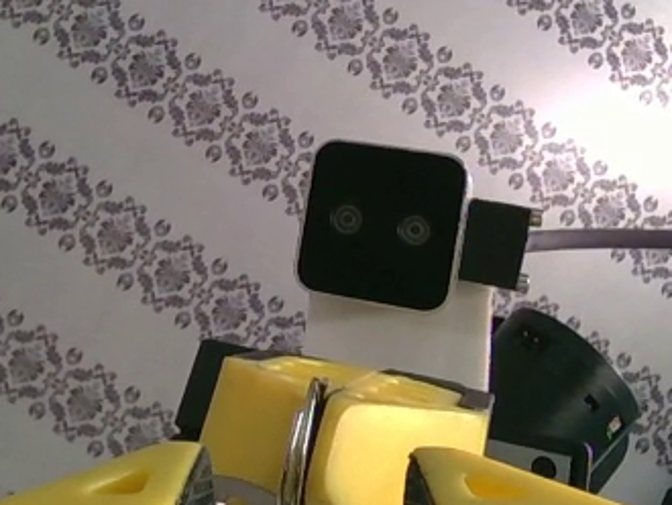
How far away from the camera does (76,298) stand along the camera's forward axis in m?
0.684

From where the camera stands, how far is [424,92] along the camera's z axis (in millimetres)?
713

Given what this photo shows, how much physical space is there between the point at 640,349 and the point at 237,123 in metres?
0.425

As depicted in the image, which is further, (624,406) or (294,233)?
(294,233)

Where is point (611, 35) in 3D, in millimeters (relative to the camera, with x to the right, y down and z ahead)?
(253, -200, 732)

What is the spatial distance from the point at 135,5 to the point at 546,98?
14.83 inches

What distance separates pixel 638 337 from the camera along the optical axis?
760 mm

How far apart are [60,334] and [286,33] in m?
0.326

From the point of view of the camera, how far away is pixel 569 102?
0.732 metres

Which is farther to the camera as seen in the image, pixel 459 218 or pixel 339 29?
pixel 339 29

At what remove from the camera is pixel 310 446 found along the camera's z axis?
0.408 feet

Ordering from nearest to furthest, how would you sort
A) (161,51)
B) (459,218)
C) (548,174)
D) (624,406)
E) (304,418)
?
(304,418), (459,218), (624,406), (161,51), (548,174)

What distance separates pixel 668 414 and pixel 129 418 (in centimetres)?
49.4

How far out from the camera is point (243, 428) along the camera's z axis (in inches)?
5.41

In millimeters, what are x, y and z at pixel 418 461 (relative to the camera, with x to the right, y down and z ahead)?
(9, 23, 89)

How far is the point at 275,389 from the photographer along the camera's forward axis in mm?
135

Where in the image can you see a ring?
[300,455]

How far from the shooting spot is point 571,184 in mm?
739
